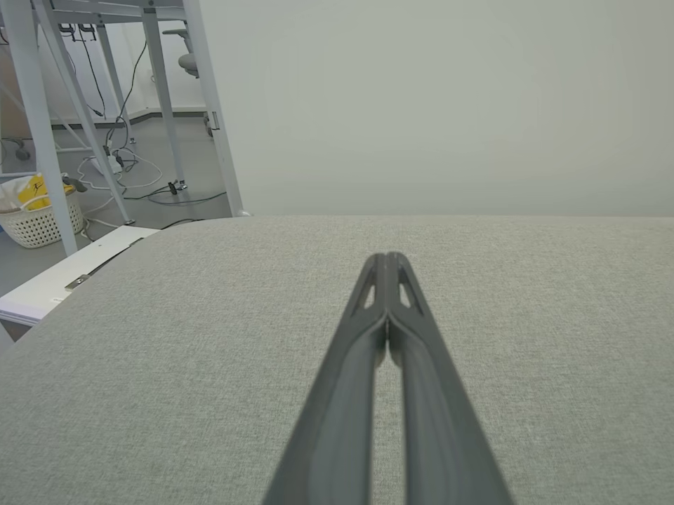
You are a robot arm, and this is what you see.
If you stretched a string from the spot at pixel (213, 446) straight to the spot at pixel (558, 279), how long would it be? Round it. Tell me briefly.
Estimated: 13 in.
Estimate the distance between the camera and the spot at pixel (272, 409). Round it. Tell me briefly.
Depth: 9 in.
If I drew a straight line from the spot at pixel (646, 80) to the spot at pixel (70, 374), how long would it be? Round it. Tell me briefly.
Around 34 in, point to point.
